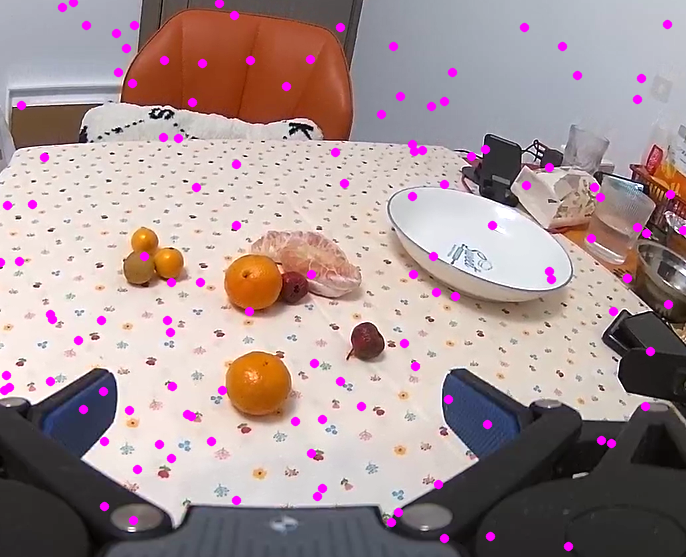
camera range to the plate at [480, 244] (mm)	554
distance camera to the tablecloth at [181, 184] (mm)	536
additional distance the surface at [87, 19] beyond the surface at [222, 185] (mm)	868
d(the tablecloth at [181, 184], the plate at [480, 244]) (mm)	349
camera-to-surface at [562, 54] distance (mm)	1118
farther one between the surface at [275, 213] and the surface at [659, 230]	surface at [659, 230]
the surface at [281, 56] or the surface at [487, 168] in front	surface at [487, 168]
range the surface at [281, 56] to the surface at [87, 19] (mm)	1012
